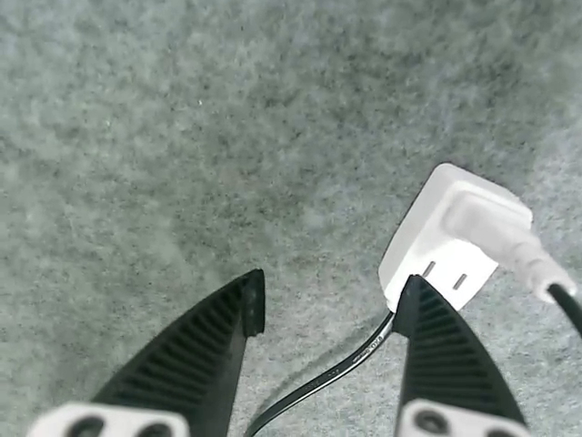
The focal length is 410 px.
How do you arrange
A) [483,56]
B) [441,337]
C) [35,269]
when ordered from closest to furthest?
1. [441,337]
2. [483,56]
3. [35,269]

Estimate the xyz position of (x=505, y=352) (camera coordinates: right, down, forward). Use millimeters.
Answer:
(93, 60, 177)

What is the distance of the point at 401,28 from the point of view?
123 mm

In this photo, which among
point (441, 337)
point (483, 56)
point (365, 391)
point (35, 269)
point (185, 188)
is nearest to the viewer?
point (441, 337)

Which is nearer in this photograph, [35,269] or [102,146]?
[102,146]

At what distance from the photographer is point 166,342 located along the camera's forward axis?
9.5 centimetres

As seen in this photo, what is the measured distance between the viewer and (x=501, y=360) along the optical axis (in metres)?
0.180

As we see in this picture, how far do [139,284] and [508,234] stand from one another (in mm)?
137

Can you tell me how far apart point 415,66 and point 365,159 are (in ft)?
0.107

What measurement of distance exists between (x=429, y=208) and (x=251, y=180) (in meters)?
0.061

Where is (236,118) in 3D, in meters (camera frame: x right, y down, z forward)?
(-0.017, -0.032, 0.138)

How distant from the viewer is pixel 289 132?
5.47 inches

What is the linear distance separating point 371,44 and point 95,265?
13.4 centimetres

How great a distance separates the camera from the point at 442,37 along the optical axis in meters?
0.124

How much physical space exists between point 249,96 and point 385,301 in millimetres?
97

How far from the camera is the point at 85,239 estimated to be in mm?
163

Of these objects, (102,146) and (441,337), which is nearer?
(441,337)

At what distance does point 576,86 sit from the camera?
5.04 inches

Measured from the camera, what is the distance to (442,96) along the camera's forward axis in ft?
0.431

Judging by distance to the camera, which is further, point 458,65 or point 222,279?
point 222,279

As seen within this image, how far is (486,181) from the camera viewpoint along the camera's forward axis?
0.138 m

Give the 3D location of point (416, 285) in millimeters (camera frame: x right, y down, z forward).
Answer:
(37, 21, 119)

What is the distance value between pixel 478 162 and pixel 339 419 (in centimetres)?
13.9
